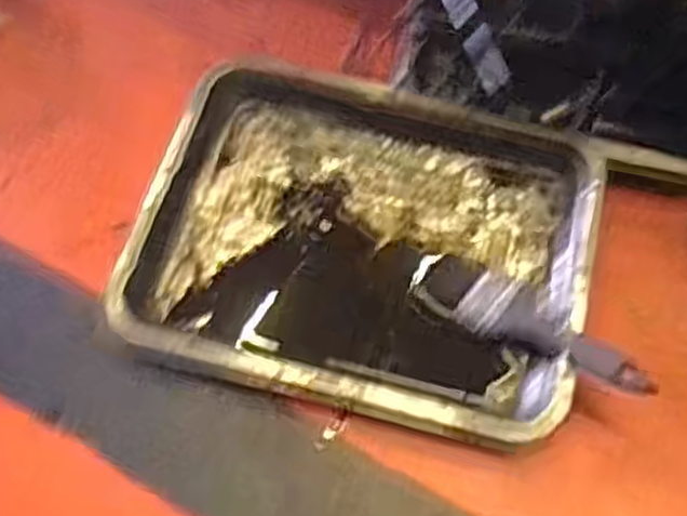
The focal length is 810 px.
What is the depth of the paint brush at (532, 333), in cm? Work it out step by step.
Edge pixels: (409, 282), (657, 389)
Actual span parallel to the image plane: about 20.2 cm
Span in the image = sqrt((657 - 409)^2 + (389 - 282)^2) = 270 px
Distance = focal length * actual span / span in the image = 810 * 20.2 / 270 = 60.6 cm
